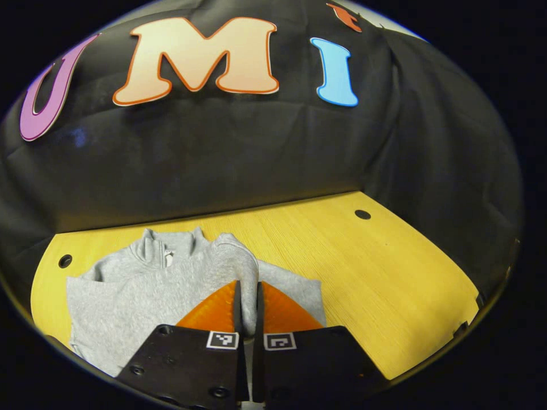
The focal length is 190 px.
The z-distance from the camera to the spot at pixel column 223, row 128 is 0.330m.
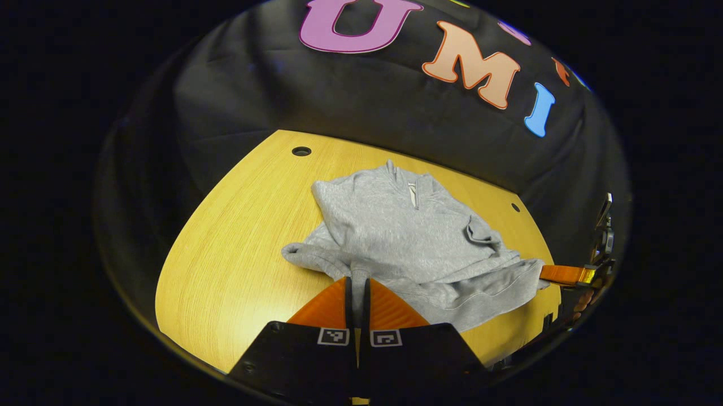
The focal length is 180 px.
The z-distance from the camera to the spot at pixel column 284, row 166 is 0.396m.
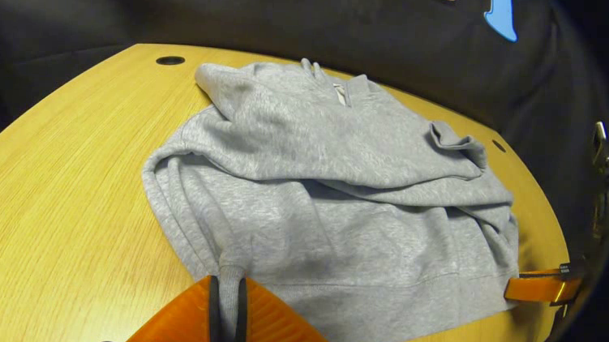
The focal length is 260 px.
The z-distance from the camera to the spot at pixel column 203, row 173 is 0.184m.
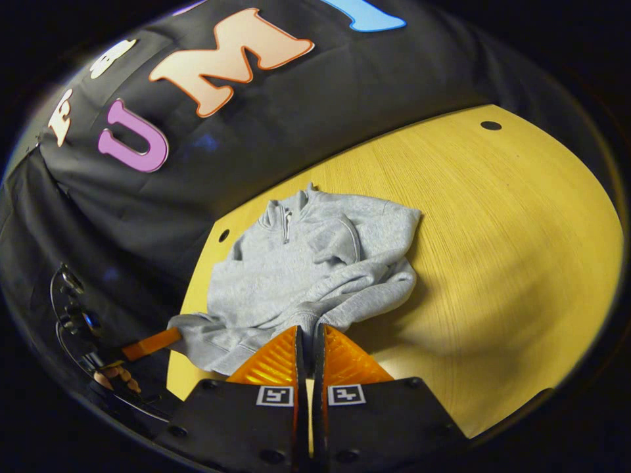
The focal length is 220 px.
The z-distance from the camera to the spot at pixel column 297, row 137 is 0.466m.
